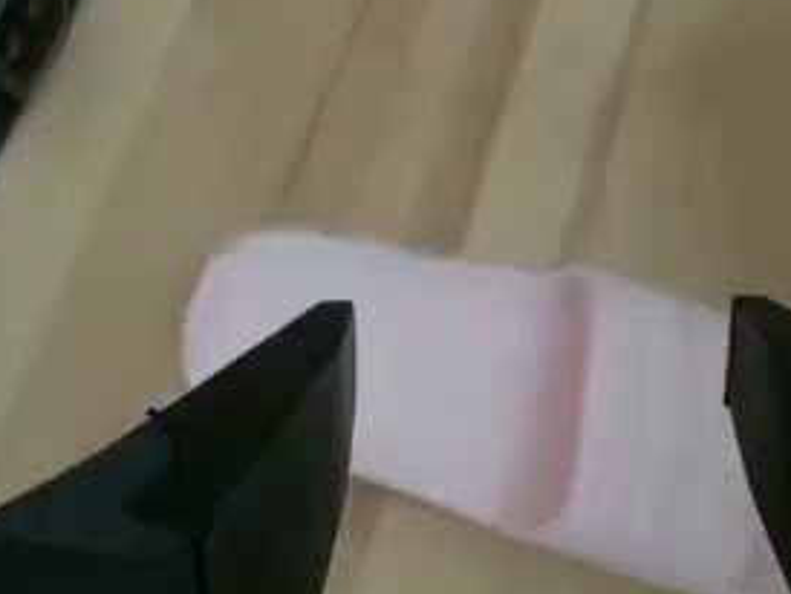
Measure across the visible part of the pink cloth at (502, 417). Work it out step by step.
True span: about 9.0 cm
Opposite edges: (471, 517), (548, 272)
Apparent span = sqrt((548 - 471)^2 + (517 - 272)^2) = 257 px
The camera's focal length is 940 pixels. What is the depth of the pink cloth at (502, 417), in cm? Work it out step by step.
Depth = focal length * true span / apparent span = 940 * 9.0 / 257 = 32.9 cm
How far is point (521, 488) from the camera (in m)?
0.309
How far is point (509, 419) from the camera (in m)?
0.318
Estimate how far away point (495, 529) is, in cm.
31.3
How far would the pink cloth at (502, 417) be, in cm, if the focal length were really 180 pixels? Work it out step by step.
Depth = focal length * true span / apparent span = 180 * 9.0 / 257 = 6.3 cm
